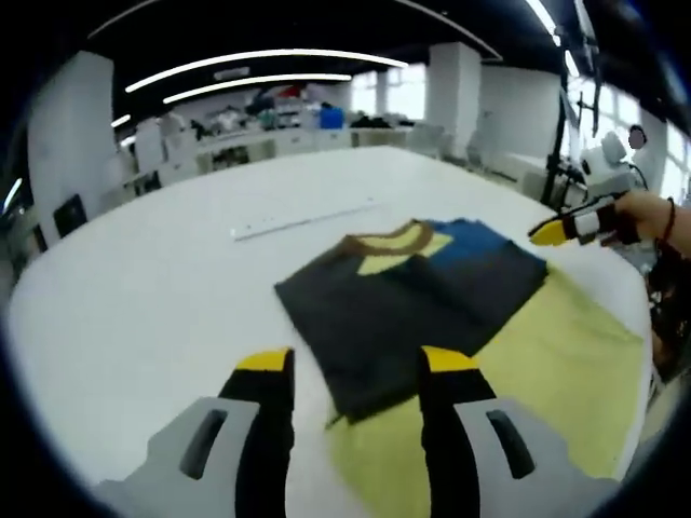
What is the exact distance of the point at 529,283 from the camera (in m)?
0.224

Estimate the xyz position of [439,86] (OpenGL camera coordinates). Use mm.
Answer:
(1569, 3102, -3181)

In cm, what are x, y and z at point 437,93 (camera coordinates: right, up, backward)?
(154.2, 300.7, -328.9)

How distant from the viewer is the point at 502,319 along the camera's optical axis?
18.6 centimetres

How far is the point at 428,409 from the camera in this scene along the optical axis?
2.92 inches

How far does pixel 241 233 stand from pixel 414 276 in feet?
0.877

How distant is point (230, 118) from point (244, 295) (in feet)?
18.380

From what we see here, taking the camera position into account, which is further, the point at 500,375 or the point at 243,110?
the point at 243,110

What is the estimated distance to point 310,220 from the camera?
364 millimetres

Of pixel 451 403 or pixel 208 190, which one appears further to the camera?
pixel 208 190

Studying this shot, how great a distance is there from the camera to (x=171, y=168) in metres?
1.380

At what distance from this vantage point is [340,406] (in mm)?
129

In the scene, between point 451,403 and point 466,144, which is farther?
point 466,144

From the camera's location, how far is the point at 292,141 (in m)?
1.889

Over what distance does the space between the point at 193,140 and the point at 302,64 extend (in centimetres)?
478.7

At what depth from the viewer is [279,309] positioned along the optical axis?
0.209m

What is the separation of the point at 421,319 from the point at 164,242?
0.440 m
